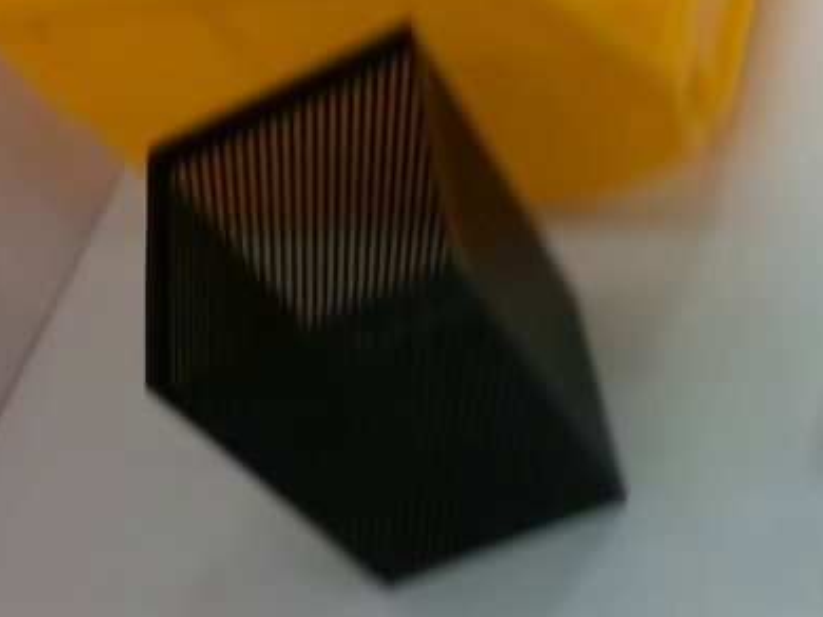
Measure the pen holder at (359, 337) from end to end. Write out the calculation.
Physical size: about 12.2 cm
Opposite edges: (245, 108), (466, 555)
Size in pixels = sqrt((466 - 245)^2 + (555 - 108)^2) = 499 px
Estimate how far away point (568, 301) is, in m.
0.33
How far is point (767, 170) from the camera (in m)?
0.34
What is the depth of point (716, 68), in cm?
31.7
